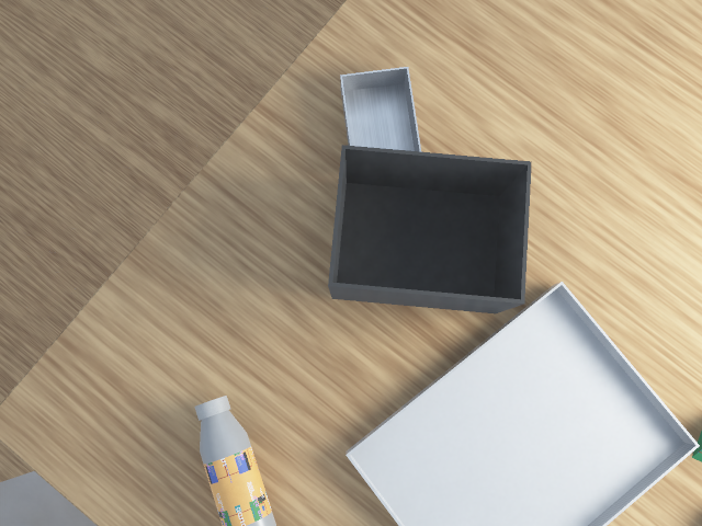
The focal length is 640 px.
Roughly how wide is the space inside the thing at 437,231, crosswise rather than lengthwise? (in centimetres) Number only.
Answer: 11.3
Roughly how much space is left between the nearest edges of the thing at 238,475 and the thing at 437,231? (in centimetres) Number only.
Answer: 13.2
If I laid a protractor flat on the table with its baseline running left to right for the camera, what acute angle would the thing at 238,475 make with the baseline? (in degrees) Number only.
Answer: 70
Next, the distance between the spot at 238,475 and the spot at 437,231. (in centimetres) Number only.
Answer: 29.1
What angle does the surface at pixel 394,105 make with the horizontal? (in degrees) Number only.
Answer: 0
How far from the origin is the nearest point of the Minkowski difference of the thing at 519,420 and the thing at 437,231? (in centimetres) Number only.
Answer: 1.3
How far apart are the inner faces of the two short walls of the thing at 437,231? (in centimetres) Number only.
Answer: 15.3
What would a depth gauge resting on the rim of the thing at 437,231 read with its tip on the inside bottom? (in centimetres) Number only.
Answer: 10.1
